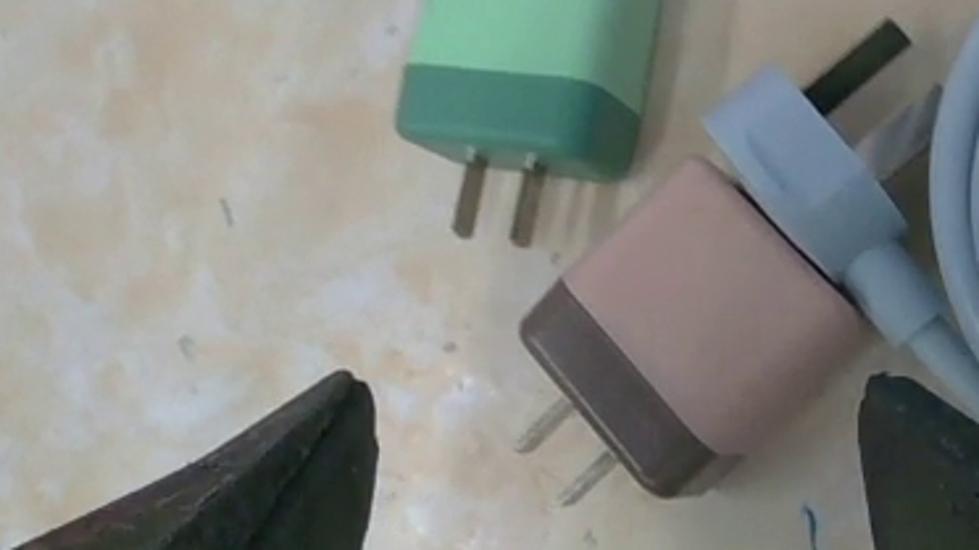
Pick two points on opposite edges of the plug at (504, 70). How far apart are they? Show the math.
True size: about 4.5 cm
Edge pixels: (409, 53), (647, 97)
Size in the image = sqrt((647 - 409)^2 + (97 - 53)^2) = 242 px
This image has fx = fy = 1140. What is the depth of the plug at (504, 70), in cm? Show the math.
Depth = focal length * true size / size in the image = 1140 * 4.5 / 242 = 21.2 cm
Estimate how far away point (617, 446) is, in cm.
18.6
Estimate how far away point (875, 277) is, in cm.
18.2
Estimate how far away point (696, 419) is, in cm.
18.1
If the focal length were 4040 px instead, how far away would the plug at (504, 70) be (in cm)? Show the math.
Depth = focal length * true size / size in the image = 4040 * 4.5 / 242 = 75.1 cm
